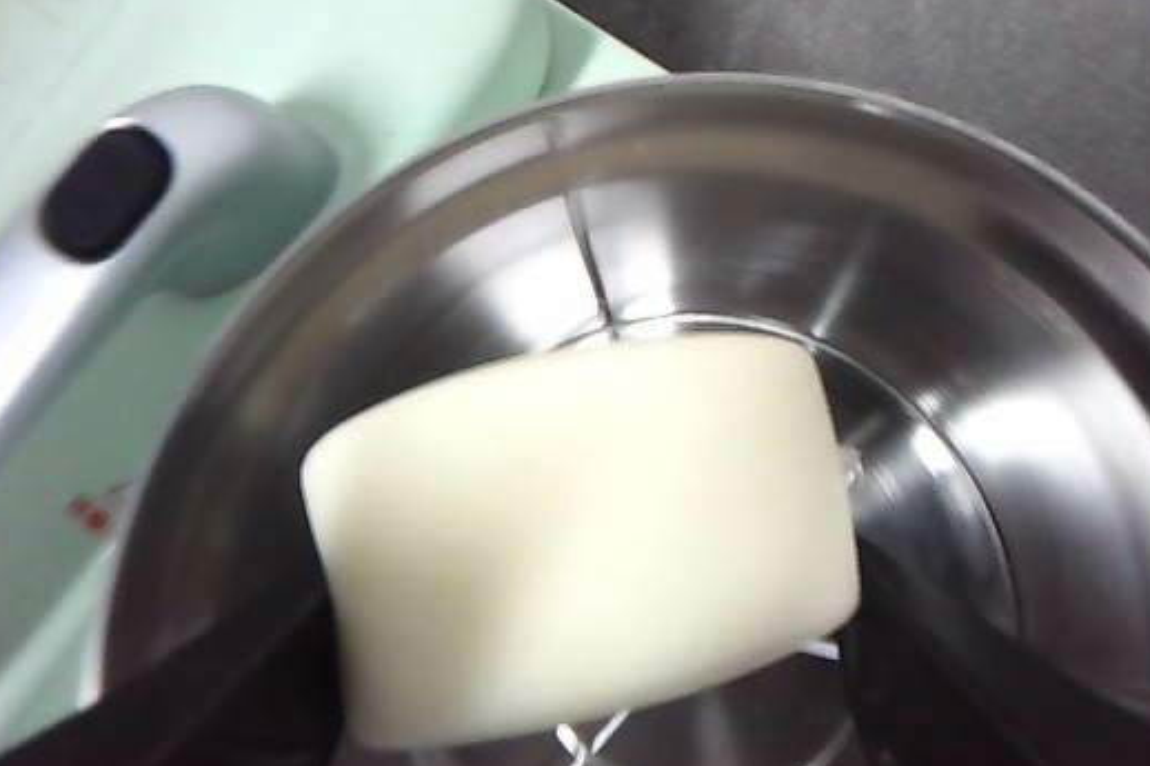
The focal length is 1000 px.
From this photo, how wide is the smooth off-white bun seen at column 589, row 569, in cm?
About 3.9 centimeters

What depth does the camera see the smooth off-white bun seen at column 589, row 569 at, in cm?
About 10.6 centimeters

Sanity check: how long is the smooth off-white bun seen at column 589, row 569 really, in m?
About 0.059 meters

